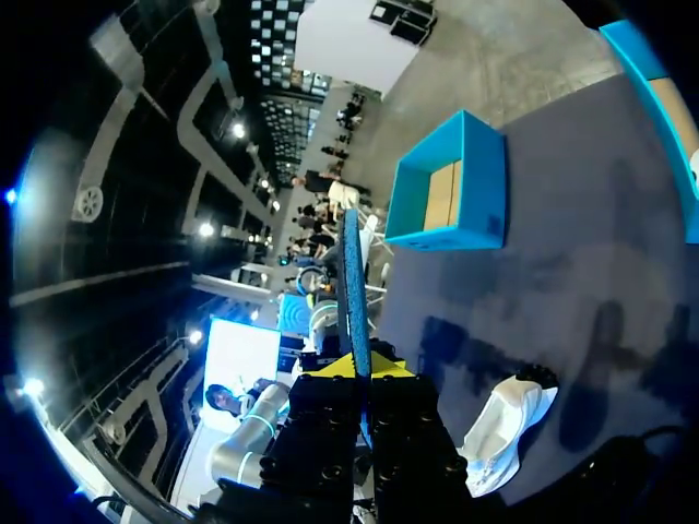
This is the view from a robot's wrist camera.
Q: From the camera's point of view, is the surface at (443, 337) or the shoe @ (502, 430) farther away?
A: The surface at (443, 337)
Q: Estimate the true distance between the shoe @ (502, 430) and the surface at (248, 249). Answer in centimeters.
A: Approximately 747.1 centimeters
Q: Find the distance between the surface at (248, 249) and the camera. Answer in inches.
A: Approximately 259.1 inches
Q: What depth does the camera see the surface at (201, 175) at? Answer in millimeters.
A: Approximately 4677 millimeters
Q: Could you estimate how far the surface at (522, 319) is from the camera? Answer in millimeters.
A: Approximately 350 millimeters
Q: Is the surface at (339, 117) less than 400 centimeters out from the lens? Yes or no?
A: No
